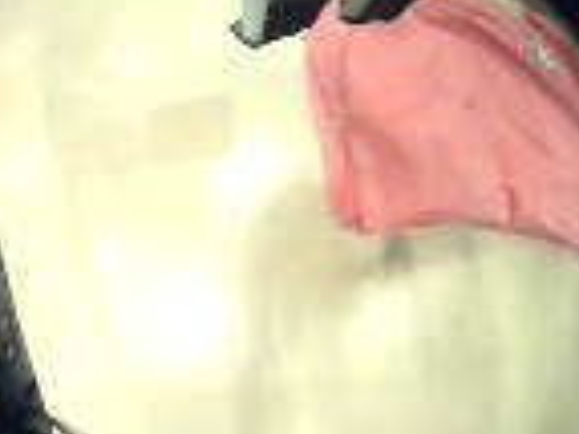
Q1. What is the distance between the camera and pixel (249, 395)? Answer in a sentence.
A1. The z-distance from the camera to pixel (249, 395) is 22.0 centimetres.

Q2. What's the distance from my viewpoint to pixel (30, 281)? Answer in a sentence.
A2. In camera coordinates, pixel (30, 281) has a depth of 21.4 centimetres.

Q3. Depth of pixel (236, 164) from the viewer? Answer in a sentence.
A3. Pixel (236, 164) lies at roughly 23.4 centimetres from the camera.

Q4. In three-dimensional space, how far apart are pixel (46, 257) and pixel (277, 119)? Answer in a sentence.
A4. As the crow flies, pixel (46, 257) to pixel (277, 119) is 22.5 centimetres.

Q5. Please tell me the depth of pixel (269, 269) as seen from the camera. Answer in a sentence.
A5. Pixel (269, 269) appears at a camera distance of 22.9 centimetres.

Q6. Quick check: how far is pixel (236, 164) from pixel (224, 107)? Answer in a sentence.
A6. The real-world distance between pixel (236, 164) and pixel (224, 107) is approximately 4.4 centimetres.

